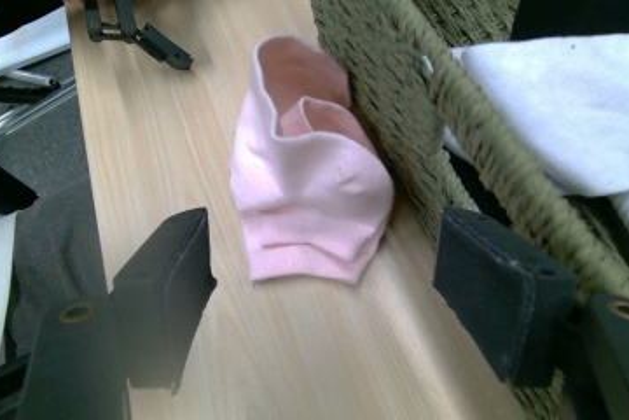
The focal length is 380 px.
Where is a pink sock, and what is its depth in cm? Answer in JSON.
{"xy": [311, 184], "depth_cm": 18.4}
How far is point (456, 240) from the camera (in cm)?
8.7
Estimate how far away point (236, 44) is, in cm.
29.2
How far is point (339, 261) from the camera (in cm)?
20.4
